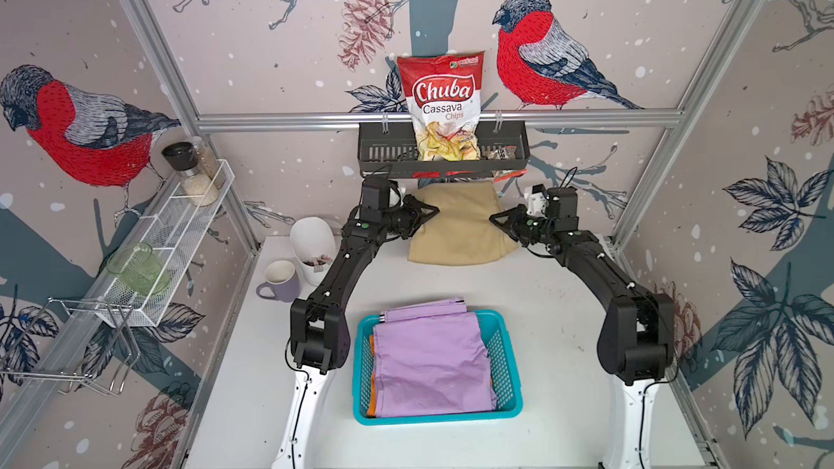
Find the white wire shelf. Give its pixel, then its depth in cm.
(140, 287), 68.3 cm
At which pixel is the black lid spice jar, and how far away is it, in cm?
(184, 157), 79.8 cm
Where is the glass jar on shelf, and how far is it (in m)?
(202, 188), 0.842 m
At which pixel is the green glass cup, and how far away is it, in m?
(138, 263), 0.700 m
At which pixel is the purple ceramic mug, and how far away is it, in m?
(281, 276), 1.068 m
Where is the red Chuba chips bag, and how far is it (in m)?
(443, 90), 0.814 m
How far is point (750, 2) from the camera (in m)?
0.750
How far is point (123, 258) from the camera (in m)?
0.706
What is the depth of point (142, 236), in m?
0.748
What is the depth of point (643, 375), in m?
0.613
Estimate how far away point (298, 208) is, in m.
1.179
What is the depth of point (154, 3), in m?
0.774
